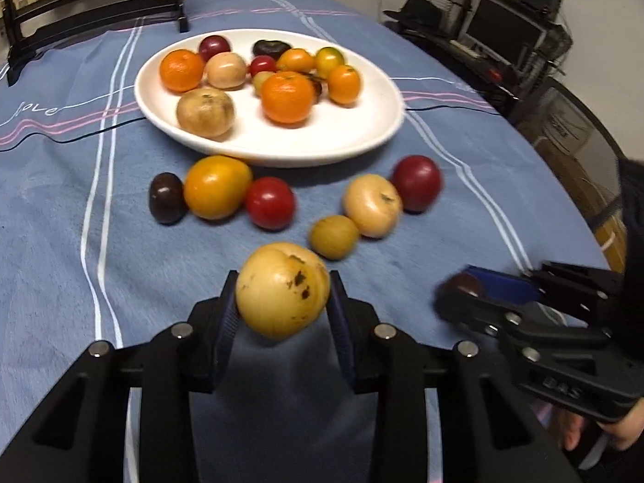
If the image were rotated 180 degrees, which side would the small dark purple fruit at (166, 197) be on, left or right?
Answer: Right.
Pushing the tan round fruit at (205, 113) leftward: does that bring it nearer the image centre?
Answer: No.
Which half of the photo, right or left, would you crop off to keep the tan round fruit at (205, 113)?
Answer: Right.
Cutting the photo along a vertical line between the small olive-brown round fruit at (334, 236) and the small dark purple fruit at (166, 197), which half, left or right, would the small dark purple fruit at (166, 197) end up in?
Answer: Left.
If the picture loses rows of pixels from its bottom, does the yellow-orange tomato-like fruit at (217, 193) outlast the large ribbed orange mandarin at (287, 103)?
Answer: No.
After rotating the image 360 degrees, is the yellow-orange tomato-like fruit at (217, 193) on the left or right of the deep red plum?
Answer: Left.
